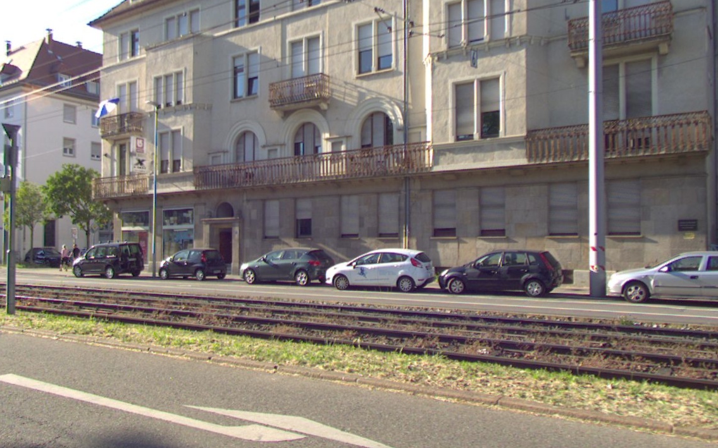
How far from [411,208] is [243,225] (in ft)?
31.0

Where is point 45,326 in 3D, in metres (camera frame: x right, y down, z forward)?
(-4.94, 1.58, 9.37)

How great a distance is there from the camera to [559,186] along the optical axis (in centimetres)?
2461

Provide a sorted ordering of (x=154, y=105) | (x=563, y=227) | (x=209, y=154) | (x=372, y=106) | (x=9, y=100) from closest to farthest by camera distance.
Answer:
(x=563, y=227) < (x=372, y=106) < (x=154, y=105) < (x=209, y=154) < (x=9, y=100)

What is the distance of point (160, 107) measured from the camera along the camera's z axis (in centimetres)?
3421

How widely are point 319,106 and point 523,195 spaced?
10114 millimetres

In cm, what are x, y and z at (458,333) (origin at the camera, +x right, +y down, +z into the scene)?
(151, 167, 1021)

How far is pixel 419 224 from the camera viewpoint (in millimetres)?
27185

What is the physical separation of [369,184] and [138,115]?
1645 cm

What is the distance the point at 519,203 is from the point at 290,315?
14.5m

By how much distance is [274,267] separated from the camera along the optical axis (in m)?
25.5

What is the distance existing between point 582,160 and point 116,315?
17.8 metres

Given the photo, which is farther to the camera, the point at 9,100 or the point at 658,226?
the point at 9,100

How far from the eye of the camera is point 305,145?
101ft

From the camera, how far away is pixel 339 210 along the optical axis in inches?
1154

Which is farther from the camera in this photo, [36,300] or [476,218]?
[476,218]

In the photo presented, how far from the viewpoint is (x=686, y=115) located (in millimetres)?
22465

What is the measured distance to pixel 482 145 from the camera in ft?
82.7

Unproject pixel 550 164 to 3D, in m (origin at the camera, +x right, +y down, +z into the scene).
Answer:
(6.93, -2.12, 24.56)

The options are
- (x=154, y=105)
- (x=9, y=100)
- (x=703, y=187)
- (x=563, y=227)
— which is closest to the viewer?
(x=703, y=187)

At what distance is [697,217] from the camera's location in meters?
22.3

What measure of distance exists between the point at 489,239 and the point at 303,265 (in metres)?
7.34

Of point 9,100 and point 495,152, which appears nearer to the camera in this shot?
point 495,152
